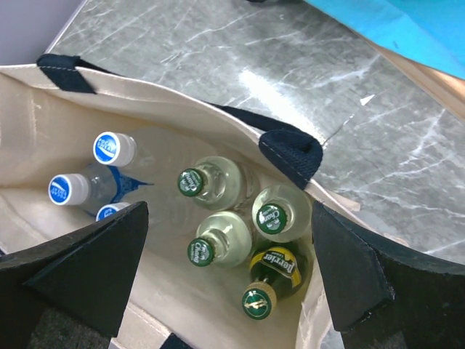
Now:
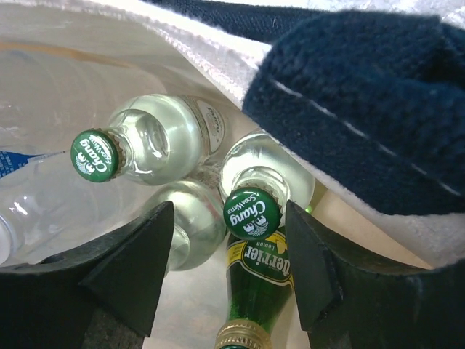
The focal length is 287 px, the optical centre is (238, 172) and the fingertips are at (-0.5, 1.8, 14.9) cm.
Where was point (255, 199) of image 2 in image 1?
[274, 209]
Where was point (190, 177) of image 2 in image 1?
[231, 210]
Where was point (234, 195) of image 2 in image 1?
[262, 208]
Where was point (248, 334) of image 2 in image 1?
[264, 286]
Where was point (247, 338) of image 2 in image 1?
[263, 288]
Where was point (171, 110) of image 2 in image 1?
[228, 165]
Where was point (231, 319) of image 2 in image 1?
[254, 283]
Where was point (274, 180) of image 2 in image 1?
[285, 204]
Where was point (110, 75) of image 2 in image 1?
[192, 144]
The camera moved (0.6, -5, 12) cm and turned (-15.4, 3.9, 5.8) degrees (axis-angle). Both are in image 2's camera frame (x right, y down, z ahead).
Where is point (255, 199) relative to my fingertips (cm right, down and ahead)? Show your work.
Same point in image 1: (274, 209)
Lens distortion: small
With the camera's turn undone = (274, 209) rotated by (15.4, -3.9, -5.8) degrees = (254, 129)
Shift in y = 129 - 199 = -70 px
Pixels from centre = 129 - 172 = -43 px
Depth = (focal length × move down - pixels from centre × move ahead) / shift = (287 × (-5) - (-43) × 12) / (-70) = (-1435 - (-516)) / (-70) = -919 / (-70) = 13.1 cm
Right of the camera = (x - centre x) × depth / focal length = (255 - 238) × 13.1 / 287 = 0.8 cm
Down from the camera = (y - centre y) × depth / focal length = (199 - 172) × 13.1 / 287 = 1.2 cm
From the fingertips = (right, down, depth) - fingertips = (0.8, 1.2, 13.1) - (-0.5, 1.8, 14.9) = (1.3, -0.6, -1.8) cm
Between the fingers? maybe
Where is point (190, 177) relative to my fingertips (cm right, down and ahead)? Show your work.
Same point in image 1: (231, 210)
Lens distortion: small
With the camera's turn undone = (231, 210) rotated by (15.4, -3.9, -5.8) degrees = (211, 134)
Shift in y = 134 - 177 = -43 px
Pixels from centre = 134 - 172 = -38 px
Depth = (focal length × move down - pixels from centre × move ahead) / shift = (287 × (-5) - (-38) × 12) / (-43) = (-1435 - (-456)) / (-43) = -979 / (-43) = 22.8 cm
Right of the camera = (x - centre x) × depth / focal length = (190 - 238) × 22.8 / 287 = -3.8 cm
Down from the camera = (y - centre y) × depth / focal length = (177 - 172) × 22.8 / 287 = 0.4 cm
From the fingertips = (right, down, depth) - fingertips = (-3.8, 0.4, 22.8) - (-0.5, 1.8, 14.9) = (-3.3, -1.4, 7.9) cm
Between the fingers? no
